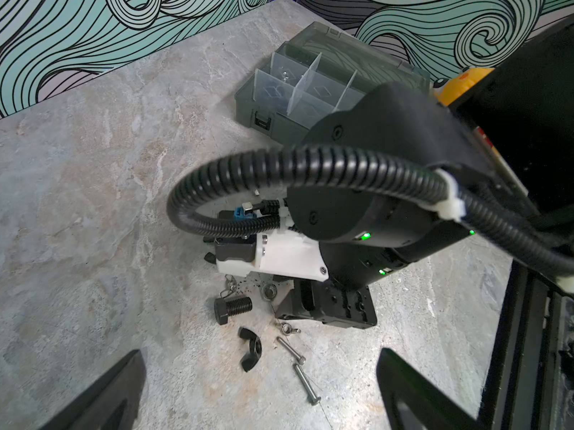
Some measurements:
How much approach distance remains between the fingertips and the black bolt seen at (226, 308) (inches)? Roughly 5.3 inches ahead of the tips.
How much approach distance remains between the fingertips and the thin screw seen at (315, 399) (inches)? Roughly 3.2 inches ahead of the tips.
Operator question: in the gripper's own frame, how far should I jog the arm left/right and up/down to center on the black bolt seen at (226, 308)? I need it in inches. It's 1.5 inches left and 4.5 inches down in the gripper's frame.
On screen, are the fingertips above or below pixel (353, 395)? The fingertips appear above pixel (353, 395) in the photo.
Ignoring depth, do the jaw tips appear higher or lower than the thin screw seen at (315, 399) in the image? In the image, the jaw tips appear higher than the thin screw seen at (315, 399).
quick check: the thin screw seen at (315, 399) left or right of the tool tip I'd say right.
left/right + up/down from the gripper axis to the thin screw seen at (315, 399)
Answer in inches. In the gripper's frame, pointing the fingers straight at the thin screw seen at (315, 399) calls for a shift of 2.2 inches right and 7.1 inches down.
